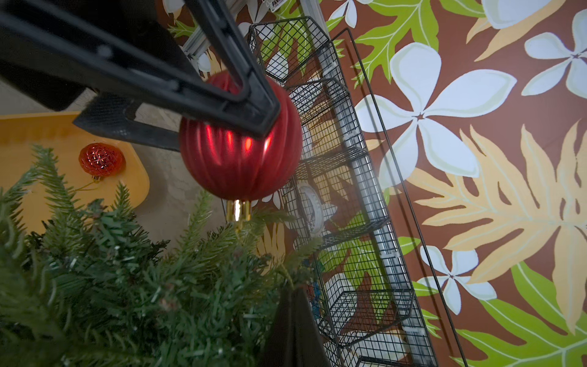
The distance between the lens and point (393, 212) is 0.373 m.
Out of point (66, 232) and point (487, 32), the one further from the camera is point (487, 32).
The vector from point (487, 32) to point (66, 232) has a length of 0.525 m.
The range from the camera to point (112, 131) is 0.104 m.
